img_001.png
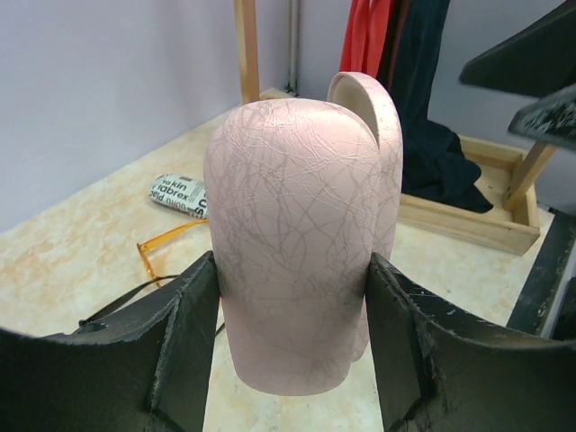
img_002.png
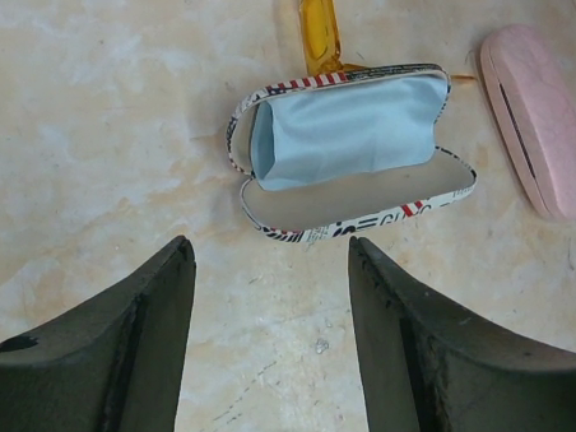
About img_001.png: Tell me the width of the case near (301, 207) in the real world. 0.071 meters
